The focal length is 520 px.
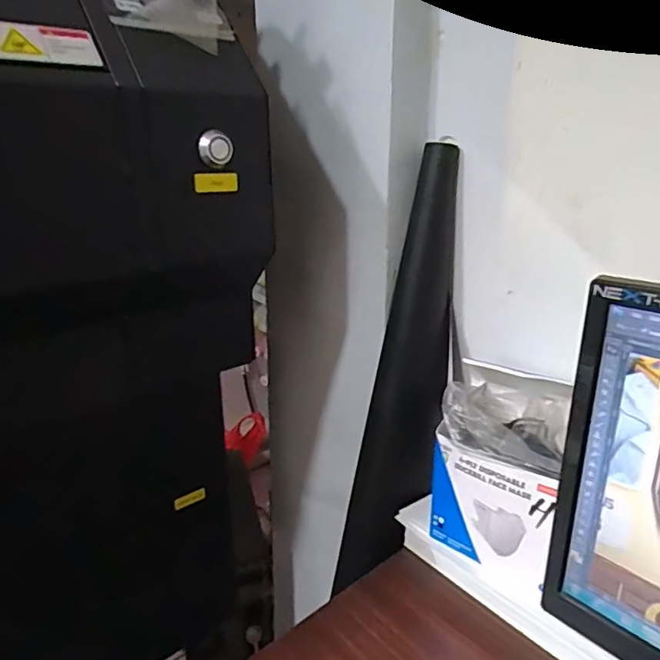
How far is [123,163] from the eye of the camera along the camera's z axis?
1.277ft

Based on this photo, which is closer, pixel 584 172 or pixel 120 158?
pixel 120 158

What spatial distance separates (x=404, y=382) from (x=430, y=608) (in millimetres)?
230

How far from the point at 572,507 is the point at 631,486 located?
0.165 feet

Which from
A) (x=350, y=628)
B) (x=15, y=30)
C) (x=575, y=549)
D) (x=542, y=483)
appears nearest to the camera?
(x=15, y=30)

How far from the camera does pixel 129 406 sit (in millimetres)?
512

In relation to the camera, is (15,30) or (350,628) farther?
(350,628)

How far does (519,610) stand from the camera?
0.50 m

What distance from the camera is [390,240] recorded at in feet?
1.86

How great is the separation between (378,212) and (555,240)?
182 mm

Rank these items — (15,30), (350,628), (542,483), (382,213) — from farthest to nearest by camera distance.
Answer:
(382,213)
(350,628)
(542,483)
(15,30)

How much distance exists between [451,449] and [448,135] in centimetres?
32.2

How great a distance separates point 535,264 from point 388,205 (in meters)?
0.16

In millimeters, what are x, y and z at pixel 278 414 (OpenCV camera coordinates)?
(-83, 134, 832)

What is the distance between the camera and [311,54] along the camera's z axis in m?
0.59

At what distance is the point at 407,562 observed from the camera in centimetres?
59.9

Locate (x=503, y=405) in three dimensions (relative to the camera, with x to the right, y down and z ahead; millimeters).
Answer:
(173, 75, 527)

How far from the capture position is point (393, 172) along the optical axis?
54.6 centimetres

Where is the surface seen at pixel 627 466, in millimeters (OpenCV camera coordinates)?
(204, 93, 364)

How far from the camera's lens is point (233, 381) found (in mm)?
1896

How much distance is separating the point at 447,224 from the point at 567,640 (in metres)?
0.40

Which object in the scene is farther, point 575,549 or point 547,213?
point 547,213

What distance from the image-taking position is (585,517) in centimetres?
39.1
